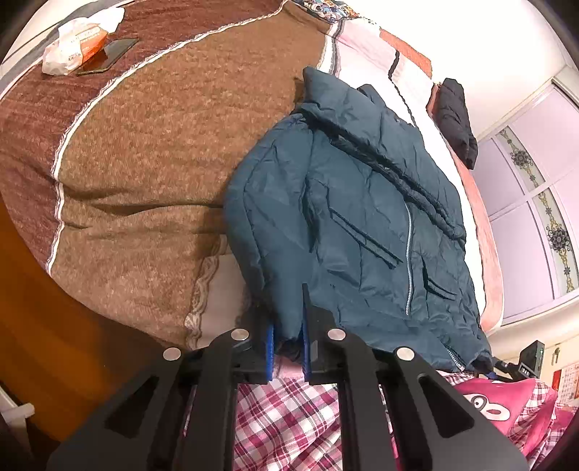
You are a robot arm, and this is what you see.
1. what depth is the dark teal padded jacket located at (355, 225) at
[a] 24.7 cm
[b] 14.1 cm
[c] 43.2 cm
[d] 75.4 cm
a
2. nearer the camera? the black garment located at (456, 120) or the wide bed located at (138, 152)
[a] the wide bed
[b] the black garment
a
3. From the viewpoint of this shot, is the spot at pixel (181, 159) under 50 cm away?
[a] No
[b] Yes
b
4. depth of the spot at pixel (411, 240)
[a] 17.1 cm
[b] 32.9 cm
b
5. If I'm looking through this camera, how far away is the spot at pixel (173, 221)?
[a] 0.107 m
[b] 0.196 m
b
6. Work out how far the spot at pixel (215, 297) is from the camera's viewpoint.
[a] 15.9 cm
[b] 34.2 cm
a
